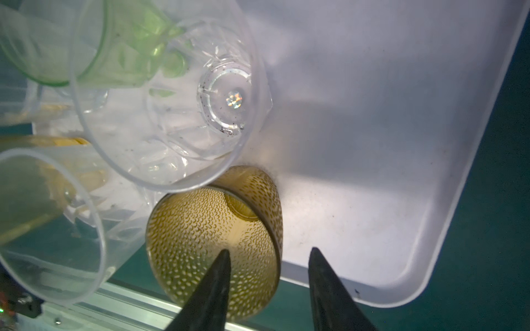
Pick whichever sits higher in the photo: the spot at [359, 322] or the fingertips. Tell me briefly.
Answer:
In the photo, the fingertips appear higher than the spot at [359, 322].
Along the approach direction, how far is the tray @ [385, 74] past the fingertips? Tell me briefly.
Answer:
Close to 0.083 m.
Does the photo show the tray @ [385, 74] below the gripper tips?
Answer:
No.
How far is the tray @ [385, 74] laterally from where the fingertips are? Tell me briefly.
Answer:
0.086 m to the right, roughly.
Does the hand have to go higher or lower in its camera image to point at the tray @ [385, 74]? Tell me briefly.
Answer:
It has to go up to point at the tray @ [385, 74].
